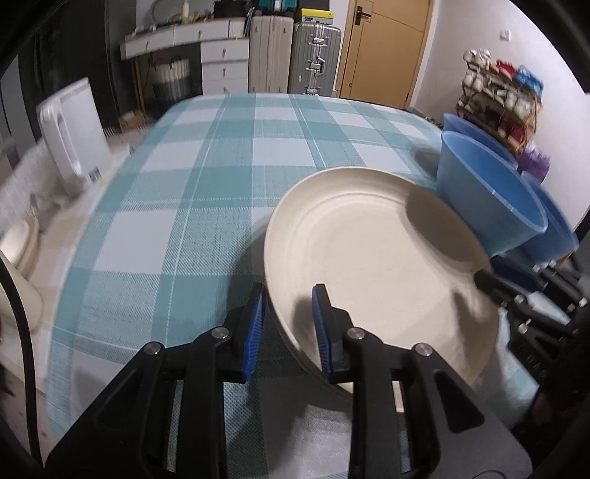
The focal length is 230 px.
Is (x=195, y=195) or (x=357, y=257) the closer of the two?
(x=357, y=257)

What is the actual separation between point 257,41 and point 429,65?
2.194 m

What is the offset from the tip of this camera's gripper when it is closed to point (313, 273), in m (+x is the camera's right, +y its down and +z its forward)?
(0.019, -0.003, 0.031)

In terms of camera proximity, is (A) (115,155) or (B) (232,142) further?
(A) (115,155)

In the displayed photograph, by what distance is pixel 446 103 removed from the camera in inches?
72.65

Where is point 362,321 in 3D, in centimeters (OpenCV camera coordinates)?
(5.4, 6.6, 14.8)

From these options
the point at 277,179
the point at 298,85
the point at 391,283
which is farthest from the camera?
the point at 298,85

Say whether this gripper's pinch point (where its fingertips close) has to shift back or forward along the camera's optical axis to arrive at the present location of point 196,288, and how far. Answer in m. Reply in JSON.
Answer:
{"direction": "forward", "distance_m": 0.045}

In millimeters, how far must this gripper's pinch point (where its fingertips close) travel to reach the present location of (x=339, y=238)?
77

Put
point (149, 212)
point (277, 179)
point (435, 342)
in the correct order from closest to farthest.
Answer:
point (435, 342) < point (149, 212) < point (277, 179)

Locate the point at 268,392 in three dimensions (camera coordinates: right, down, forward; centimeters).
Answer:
(-1.4, 11.3, 12.7)

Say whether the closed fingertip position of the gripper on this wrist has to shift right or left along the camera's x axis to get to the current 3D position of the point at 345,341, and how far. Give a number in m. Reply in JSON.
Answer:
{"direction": "right", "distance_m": 0.021}

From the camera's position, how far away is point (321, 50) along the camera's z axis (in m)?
1.406

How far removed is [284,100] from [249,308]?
553 millimetres

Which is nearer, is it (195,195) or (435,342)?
(435,342)

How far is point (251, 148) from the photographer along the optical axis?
32.9 centimetres

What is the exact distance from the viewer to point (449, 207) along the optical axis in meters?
0.206

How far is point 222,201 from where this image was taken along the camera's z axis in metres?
0.247

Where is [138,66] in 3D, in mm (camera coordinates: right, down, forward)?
(-1433, -1568, 1360)

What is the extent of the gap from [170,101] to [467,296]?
221.8cm

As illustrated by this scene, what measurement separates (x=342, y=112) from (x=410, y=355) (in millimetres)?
544

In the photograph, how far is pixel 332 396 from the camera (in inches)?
5.01

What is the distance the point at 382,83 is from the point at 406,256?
2874 millimetres

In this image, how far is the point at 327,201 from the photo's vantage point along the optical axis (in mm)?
204

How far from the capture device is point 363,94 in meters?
2.294

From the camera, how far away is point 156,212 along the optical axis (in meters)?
0.228
